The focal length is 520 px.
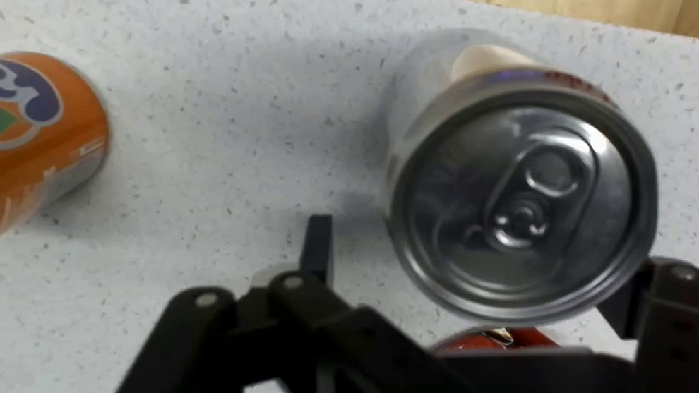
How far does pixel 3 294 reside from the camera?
251 mm

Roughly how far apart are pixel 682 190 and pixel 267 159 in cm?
17.1

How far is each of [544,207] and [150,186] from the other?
0.166 metres

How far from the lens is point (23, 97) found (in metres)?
0.170

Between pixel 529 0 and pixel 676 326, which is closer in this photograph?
pixel 676 326

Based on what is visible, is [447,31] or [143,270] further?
[143,270]

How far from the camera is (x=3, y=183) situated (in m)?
0.153

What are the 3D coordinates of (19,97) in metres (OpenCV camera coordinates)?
(-0.107, -0.032, 0.168)

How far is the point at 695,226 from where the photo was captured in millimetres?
215

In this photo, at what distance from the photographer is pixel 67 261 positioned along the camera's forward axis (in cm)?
24.1

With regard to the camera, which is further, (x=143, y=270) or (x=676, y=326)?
(x=143, y=270)

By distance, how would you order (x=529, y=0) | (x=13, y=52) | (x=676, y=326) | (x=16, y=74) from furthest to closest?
(x=529, y=0) → (x=13, y=52) → (x=16, y=74) → (x=676, y=326)

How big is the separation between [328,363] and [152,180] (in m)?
0.156

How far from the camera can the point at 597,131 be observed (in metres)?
0.122

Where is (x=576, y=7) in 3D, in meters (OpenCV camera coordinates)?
(0.146, -0.122, 0.326)

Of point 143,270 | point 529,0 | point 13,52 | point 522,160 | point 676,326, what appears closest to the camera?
point 676,326

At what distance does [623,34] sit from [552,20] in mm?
27

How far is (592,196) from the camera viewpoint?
126 millimetres

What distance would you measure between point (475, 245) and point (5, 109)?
14.7 cm

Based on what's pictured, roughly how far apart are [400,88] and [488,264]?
86 mm

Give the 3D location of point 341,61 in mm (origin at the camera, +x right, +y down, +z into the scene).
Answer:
(-3, -52, 198)

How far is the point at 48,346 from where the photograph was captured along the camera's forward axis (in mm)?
261

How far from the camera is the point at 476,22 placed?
18.9cm
